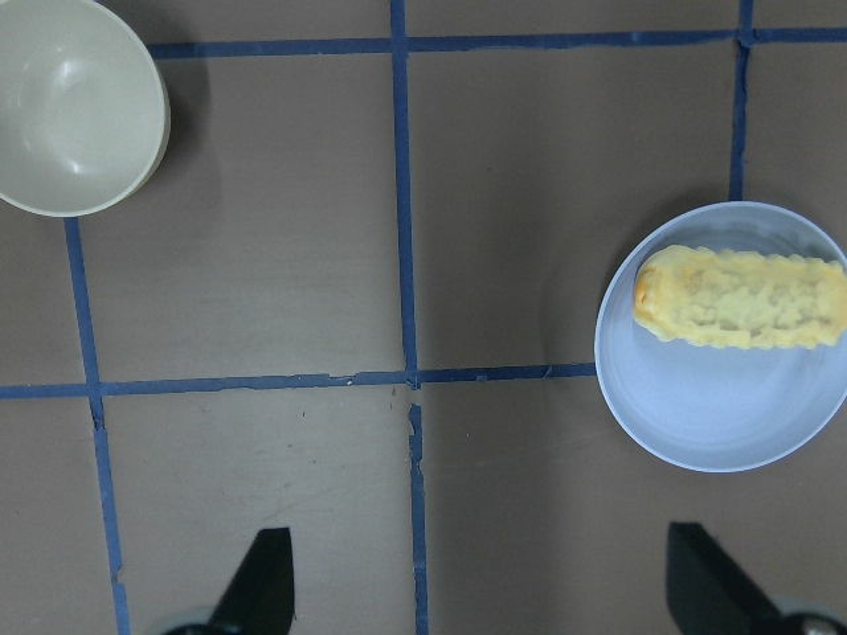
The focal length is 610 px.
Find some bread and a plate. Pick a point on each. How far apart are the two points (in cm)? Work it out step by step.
Bread: at (702, 296), depth ≈ 41.6 cm
Plate: at (707, 409), depth ≈ 47.5 cm
Difference in the image plane ≈ 9.0 cm
Depth difference = 47.5 - 41.6 = 5.9 cm
Total distance = sqrt(difference in the image plane^2 + depth difference^2) = sqrt(9.0^2 + 5.9^2) = 10.8 cm
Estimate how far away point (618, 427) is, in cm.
47.9
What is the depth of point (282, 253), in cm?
44.9
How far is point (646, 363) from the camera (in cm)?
46.5
